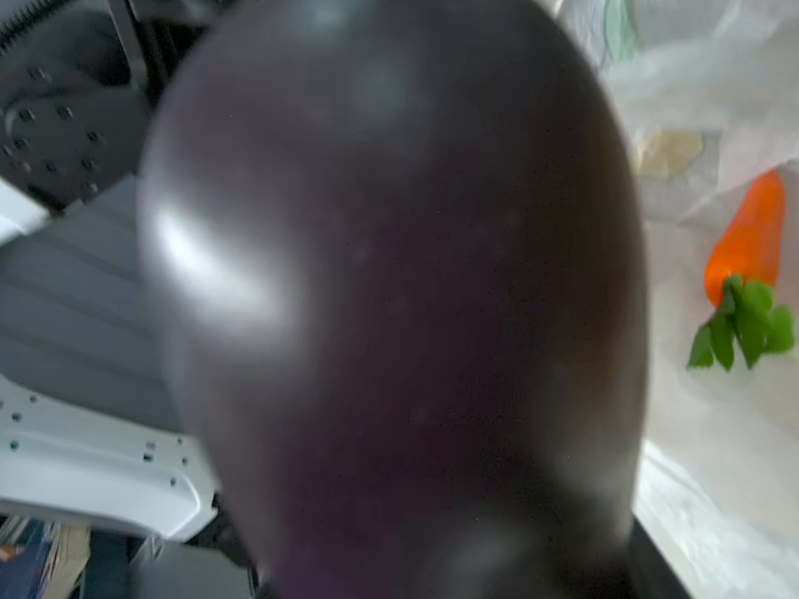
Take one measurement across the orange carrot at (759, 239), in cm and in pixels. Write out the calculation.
Physical span: about 3.6 cm
Opposite edges: (723, 236), (781, 241)
Apparent span = sqrt((781 - 723)^2 + (241 - 236)^2) = 58 px
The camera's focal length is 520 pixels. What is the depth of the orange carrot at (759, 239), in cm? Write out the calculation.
Distance from the camera = focal length * physical span / apparent span = 520 * 3.6 / 58 = 32.3 cm
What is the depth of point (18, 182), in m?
0.224
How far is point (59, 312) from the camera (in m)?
0.627
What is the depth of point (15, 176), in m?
0.223
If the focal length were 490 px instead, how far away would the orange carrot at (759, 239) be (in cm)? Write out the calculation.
Distance from the camera = focal length * physical span / apparent span = 490 * 3.6 / 58 = 30.4 cm
